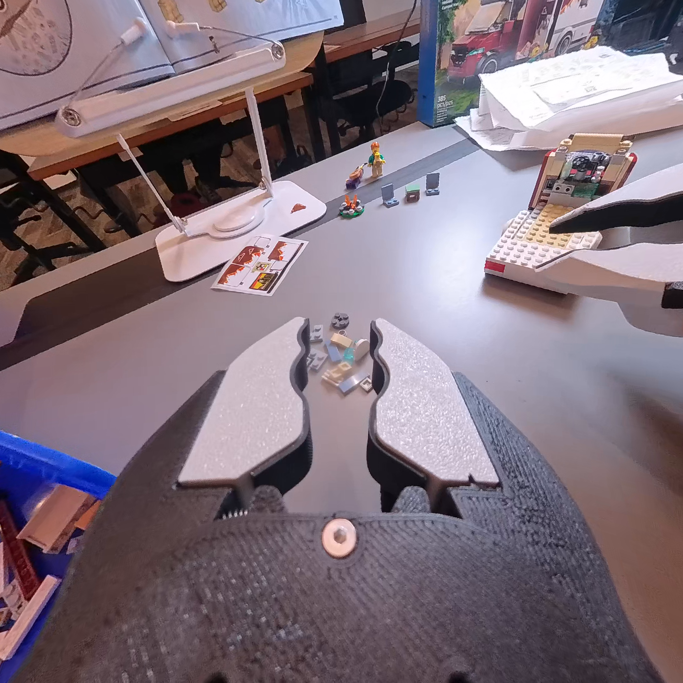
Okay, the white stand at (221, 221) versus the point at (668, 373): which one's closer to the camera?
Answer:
point at (668, 373)
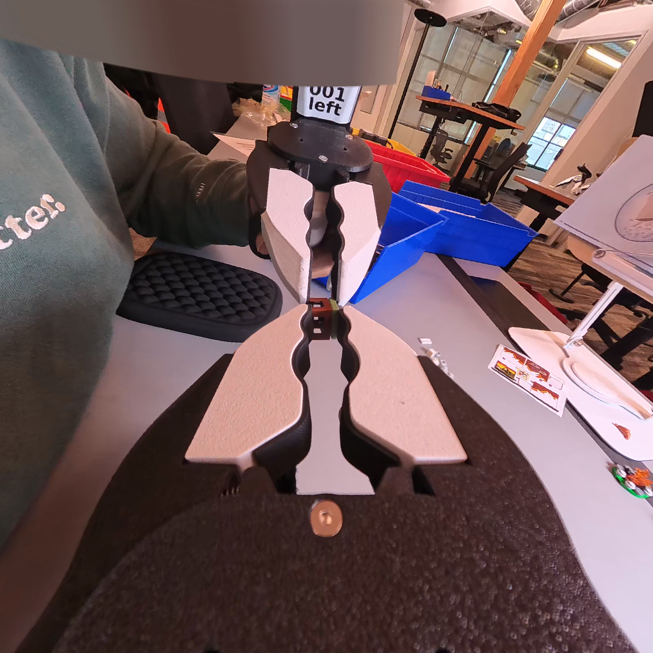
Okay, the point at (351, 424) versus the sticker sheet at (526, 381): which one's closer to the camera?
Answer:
point at (351, 424)
